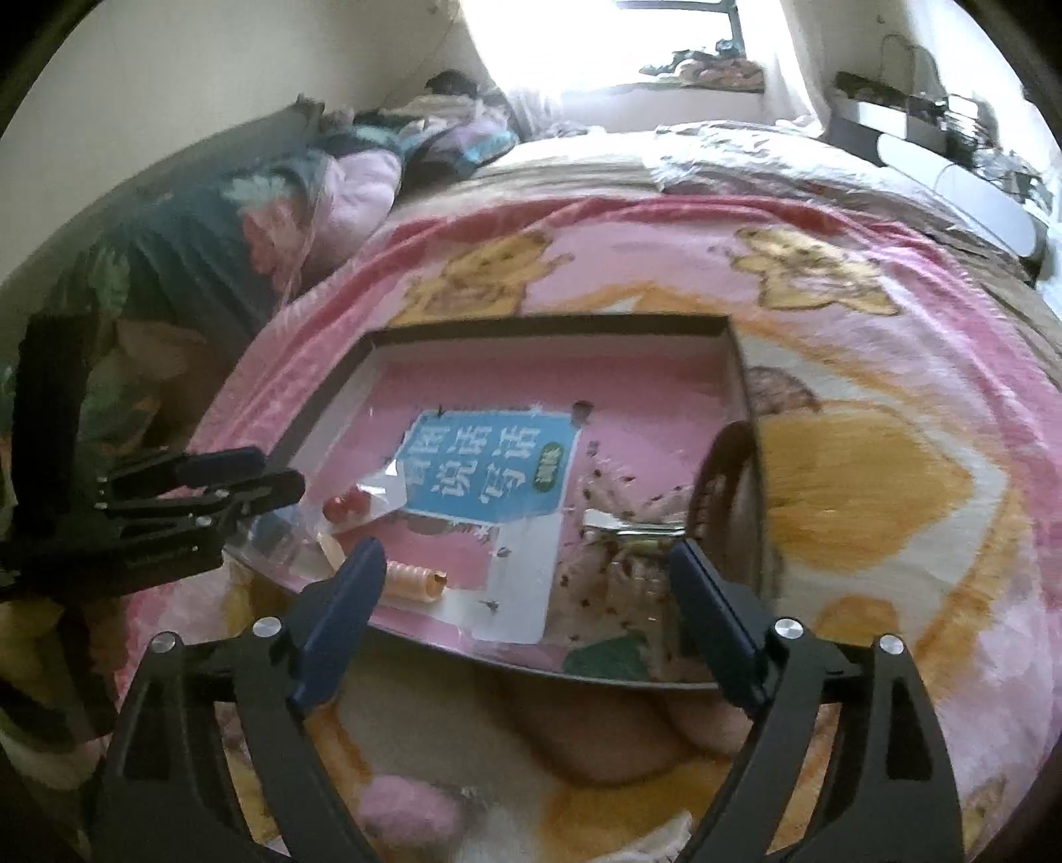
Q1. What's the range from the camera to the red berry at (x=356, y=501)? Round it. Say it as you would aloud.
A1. nine inches

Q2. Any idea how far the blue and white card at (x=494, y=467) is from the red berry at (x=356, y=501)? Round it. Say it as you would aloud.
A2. three inches

